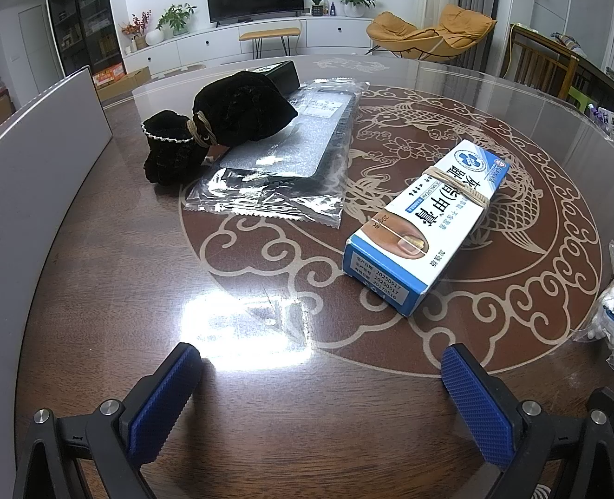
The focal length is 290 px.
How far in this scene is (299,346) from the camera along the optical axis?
118 millimetres

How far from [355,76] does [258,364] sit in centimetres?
37.8

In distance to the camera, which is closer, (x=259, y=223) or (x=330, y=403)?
(x=330, y=403)

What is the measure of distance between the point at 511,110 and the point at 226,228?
42.5cm

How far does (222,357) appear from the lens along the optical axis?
0.380 ft

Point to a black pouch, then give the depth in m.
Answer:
(229, 121), 0.176 m

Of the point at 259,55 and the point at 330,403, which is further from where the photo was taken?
the point at 259,55

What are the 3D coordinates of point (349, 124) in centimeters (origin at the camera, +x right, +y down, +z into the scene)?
(3.5, -10.8, 22.8)

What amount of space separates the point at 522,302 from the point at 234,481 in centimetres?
16.6

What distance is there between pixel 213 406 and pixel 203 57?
118.60 inches

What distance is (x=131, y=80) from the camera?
6.408 feet

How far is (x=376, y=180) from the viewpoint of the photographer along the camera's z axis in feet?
0.615

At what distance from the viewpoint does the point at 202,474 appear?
8.3 centimetres

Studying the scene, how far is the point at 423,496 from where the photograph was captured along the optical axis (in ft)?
0.238

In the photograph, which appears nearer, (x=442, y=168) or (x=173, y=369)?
(x=173, y=369)

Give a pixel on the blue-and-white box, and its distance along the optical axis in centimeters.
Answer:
(424,217), 13.2 centimeters

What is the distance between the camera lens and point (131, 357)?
11.5 centimetres

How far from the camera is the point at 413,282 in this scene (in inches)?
4.28

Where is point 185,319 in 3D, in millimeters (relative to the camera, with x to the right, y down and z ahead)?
(-60, 34, 127)
